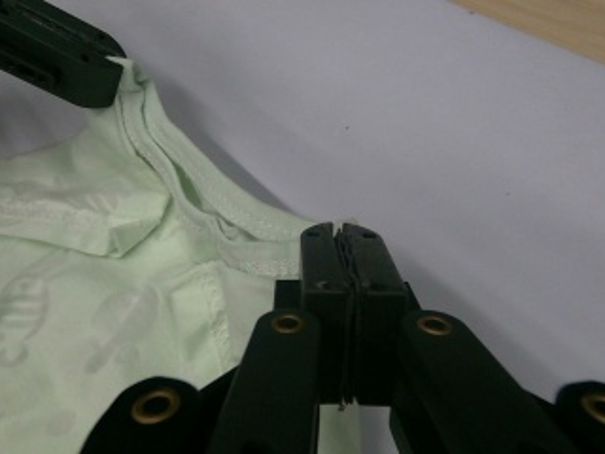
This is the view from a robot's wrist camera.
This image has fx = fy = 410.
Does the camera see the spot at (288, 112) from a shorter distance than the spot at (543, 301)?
nope
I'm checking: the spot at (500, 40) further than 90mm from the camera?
yep
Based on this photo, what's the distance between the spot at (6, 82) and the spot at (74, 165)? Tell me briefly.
Close to 104mm.
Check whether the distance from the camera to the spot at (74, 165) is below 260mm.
yep
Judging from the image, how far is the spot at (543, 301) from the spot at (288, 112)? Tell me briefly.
roughly 132mm
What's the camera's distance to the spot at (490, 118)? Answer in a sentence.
It's about 181mm away.
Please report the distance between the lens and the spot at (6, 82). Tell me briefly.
235mm from the camera.
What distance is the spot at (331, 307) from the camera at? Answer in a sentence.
It's 72mm away.
